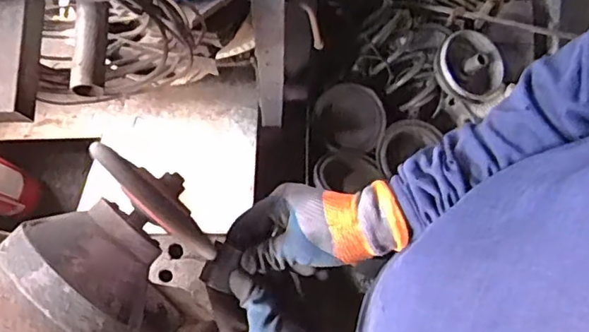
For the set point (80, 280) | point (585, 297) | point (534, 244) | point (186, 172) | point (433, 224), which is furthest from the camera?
point (186, 172)

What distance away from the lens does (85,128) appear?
4.680 feet

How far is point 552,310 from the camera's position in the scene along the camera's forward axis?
30.1cm

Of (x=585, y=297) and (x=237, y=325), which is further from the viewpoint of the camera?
(x=237, y=325)

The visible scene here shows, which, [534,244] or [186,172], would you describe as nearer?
[534,244]

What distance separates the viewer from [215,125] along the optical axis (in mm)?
1454

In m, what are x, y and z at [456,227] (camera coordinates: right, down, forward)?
(0.125, 0.047, 0.431)

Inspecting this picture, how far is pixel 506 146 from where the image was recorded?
46.4 cm

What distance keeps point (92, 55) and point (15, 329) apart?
1.187 ft

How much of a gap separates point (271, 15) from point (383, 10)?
0.684m

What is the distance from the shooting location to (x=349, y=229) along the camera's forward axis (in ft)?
1.550

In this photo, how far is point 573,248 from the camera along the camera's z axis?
313 mm

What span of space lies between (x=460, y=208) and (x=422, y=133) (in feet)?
3.507

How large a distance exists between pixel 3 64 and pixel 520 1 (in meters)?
1.440

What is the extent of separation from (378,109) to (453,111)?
8.19 inches

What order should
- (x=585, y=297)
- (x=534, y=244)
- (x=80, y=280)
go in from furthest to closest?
1. (x=80, y=280)
2. (x=534, y=244)
3. (x=585, y=297)

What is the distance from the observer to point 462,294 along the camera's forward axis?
1.198 feet

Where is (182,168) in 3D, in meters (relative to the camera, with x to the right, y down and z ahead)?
(-0.280, 0.006, 1.394)

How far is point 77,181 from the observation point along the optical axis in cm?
154.1

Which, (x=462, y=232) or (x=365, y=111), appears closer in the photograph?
(x=462, y=232)

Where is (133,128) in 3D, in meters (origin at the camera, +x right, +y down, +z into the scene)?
(-0.413, -0.095, 1.431)

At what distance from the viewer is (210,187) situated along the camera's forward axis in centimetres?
136.3

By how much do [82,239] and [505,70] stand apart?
134.2 cm
